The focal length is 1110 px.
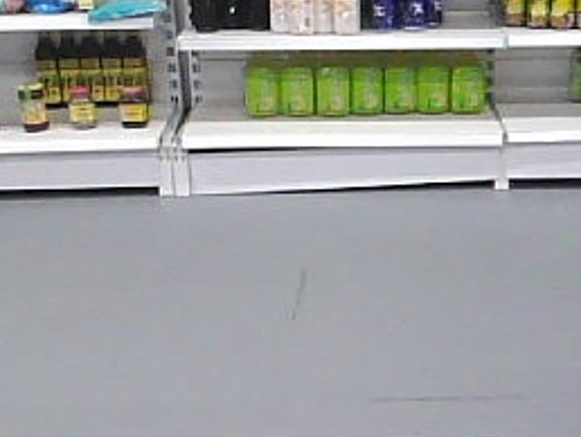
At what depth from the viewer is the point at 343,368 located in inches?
86.52

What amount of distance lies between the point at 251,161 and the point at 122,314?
819 mm

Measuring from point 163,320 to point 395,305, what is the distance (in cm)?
50.1

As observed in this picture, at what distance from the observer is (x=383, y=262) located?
2.699m

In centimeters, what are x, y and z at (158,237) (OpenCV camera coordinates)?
(-33.2, 5.0, 291.2)

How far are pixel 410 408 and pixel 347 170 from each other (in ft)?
4.058

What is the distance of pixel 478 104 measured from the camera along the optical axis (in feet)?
10.743

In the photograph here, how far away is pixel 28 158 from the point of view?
10.438ft

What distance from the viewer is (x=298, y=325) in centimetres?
239.3

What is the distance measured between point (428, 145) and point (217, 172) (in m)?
0.598

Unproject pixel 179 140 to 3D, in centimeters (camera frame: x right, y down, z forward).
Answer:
(-30.5, -21.5, 316.8)

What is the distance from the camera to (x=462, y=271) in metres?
2.618

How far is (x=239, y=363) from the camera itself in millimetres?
2243

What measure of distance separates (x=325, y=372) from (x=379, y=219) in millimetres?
851

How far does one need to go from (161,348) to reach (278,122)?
3.594 feet

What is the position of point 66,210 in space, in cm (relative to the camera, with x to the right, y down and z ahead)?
(-60.1, -2.0, 314.6)

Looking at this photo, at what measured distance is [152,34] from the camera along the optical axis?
335.6cm

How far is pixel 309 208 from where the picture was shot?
3.076 m
